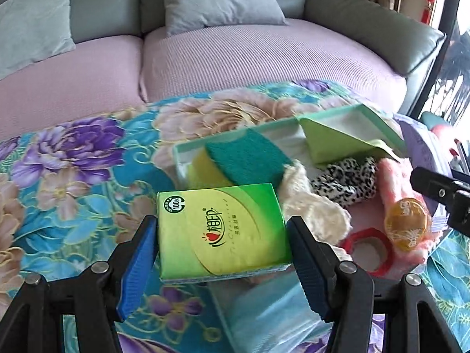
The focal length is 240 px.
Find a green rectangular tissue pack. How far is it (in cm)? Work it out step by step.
Location: (224, 232)
Endpoints: (158, 238), (285, 228)
Apparent size = sqrt((285 - 158)^2 + (238 - 228)^2) = 127 px
Actual size: about 6.1 cm
Depth = focal length * actual size / apparent size = 240 * 6.1 / 127 = 11.5 cm
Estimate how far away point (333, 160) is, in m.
0.26
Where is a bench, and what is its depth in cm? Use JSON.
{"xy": [25, 203], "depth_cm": 24.0}
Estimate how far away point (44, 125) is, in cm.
36.5
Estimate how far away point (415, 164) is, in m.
0.14
